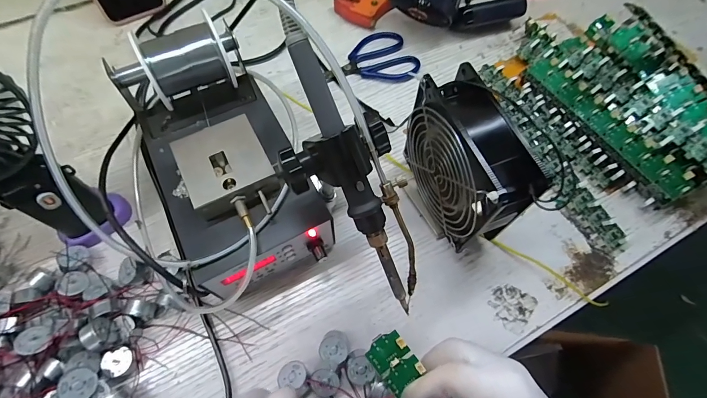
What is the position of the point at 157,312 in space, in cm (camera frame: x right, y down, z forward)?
(-17.3, 10.1, 30.6)

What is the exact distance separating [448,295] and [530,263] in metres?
0.09

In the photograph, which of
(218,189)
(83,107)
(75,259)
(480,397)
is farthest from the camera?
(83,107)

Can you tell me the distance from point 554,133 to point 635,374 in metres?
0.63

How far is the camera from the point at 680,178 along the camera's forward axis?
33.8 centimetres

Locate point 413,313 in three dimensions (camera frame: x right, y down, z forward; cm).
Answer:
(5.3, 10.2, 31.0)

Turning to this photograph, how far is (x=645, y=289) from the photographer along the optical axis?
1051mm

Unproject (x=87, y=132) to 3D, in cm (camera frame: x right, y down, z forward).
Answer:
(-30.4, -7.7, 39.5)

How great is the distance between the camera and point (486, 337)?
30.3 centimetres

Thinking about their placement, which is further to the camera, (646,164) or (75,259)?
(646,164)

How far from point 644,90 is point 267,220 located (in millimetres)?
407

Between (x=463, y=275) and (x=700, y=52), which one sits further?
(x=700, y=52)

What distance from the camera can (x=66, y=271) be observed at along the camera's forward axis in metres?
0.30

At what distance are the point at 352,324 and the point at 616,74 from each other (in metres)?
0.38

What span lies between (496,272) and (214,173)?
10.45 inches

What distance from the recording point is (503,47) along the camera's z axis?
0.46m

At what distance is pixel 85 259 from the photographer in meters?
0.32

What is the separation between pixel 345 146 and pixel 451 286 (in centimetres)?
19.0

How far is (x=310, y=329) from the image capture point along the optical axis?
0.995 ft

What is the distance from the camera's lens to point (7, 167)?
9.74 inches

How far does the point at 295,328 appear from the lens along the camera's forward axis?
0.30 metres

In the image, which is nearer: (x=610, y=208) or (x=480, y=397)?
(x=480, y=397)

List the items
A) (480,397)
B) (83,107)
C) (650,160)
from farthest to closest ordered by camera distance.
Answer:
(83,107)
(650,160)
(480,397)
